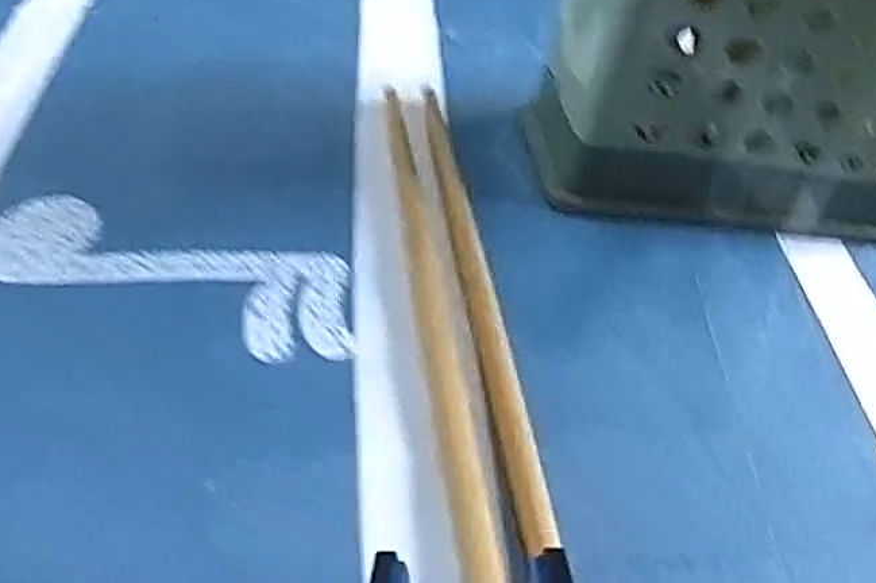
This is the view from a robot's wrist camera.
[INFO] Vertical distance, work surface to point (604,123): 3.0 cm
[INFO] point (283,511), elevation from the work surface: 0.0 cm
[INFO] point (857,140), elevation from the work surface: 3.9 cm
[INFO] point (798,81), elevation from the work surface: 5.5 cm
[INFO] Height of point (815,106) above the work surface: 4.8 cm
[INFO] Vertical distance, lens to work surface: 14.3 cm
